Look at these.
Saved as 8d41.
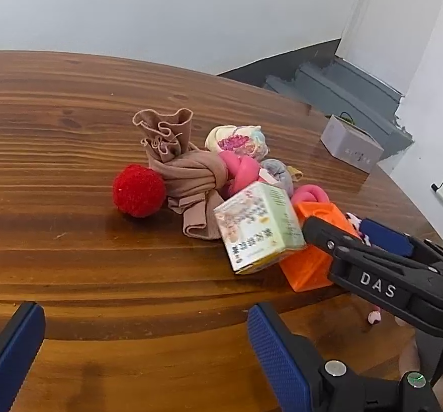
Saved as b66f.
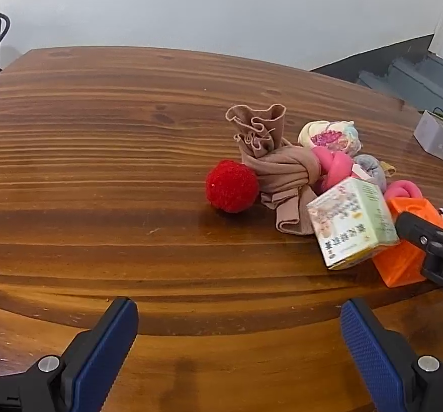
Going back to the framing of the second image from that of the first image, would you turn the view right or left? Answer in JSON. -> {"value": "left"}
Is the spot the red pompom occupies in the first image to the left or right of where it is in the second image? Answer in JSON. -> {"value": "left"}
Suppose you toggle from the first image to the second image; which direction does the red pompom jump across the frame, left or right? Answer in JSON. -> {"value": "right"}
